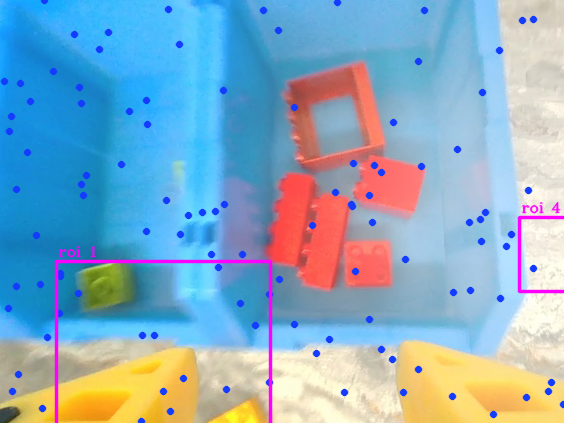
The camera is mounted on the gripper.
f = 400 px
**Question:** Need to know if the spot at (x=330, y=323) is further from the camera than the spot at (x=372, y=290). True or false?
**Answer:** false

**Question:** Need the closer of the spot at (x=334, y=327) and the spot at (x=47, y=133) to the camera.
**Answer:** the spot at (x=334, y=327)

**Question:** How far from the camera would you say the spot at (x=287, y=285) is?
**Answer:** 29.7 centimeters

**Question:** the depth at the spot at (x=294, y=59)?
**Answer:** 31.7 centimeters

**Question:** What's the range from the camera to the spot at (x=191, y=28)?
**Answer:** 22.3 centimeters

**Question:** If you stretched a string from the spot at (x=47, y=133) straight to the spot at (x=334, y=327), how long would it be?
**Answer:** 24.4 centimeters

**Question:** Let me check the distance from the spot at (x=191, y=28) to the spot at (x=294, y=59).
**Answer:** 11.3 centimeters

